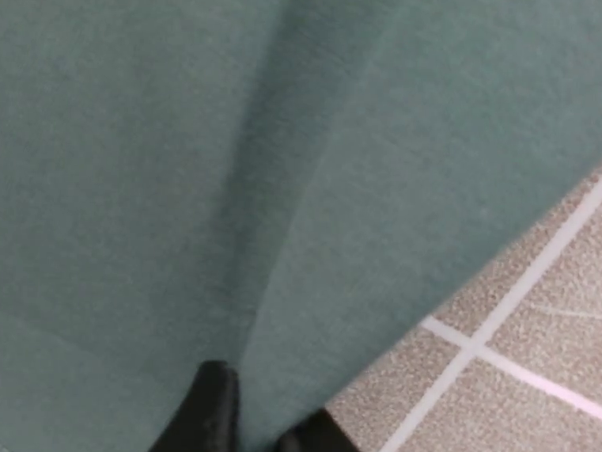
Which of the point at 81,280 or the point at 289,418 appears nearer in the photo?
the point at 289,418

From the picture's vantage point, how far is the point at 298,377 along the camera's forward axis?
104mm

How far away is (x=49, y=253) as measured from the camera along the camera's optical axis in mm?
141

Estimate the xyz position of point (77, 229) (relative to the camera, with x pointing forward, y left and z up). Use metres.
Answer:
(0.139, 0.044, -0.001)

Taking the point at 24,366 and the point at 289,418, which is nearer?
the point at 289,418

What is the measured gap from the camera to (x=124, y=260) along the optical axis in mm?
139

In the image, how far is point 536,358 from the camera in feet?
0.471

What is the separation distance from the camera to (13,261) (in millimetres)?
143

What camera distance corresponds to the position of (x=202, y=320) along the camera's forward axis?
0.452ft

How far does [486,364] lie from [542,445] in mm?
22

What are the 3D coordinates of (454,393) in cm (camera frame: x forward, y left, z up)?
(14.8, -3.1, -3.4)

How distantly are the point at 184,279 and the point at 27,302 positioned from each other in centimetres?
3.7

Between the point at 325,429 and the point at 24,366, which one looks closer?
the point at 325,429

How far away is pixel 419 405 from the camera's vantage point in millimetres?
149

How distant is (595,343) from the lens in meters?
0.141

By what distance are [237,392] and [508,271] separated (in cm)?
6.1

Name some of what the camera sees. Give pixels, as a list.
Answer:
- green fabric (42,179)
